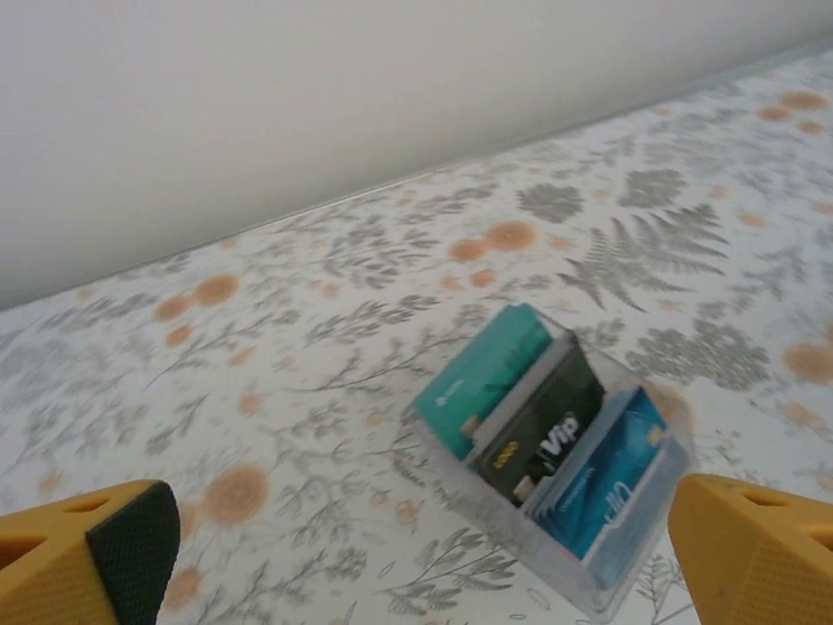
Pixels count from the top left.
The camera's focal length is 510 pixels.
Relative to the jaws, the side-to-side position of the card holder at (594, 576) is eight centimetres right.
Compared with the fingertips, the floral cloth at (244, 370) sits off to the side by thirteen centimetres left.
